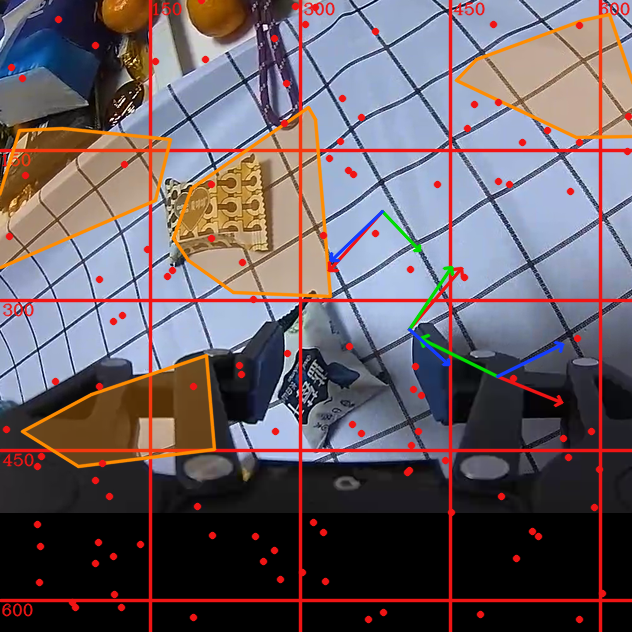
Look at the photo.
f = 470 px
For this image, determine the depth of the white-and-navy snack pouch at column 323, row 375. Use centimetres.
19.6
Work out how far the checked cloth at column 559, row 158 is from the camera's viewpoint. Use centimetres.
19.6
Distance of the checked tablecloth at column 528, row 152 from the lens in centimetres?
20.3
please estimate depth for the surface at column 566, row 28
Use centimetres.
20.4
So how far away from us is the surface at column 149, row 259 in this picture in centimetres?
28.6
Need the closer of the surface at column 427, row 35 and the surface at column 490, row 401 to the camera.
surface at column 490, row 401
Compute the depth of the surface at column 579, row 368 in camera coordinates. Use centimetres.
8.1
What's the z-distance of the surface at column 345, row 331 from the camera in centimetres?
22.5
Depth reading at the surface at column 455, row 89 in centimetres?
22.3
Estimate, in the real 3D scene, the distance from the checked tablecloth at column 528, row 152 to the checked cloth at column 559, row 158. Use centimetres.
1.6
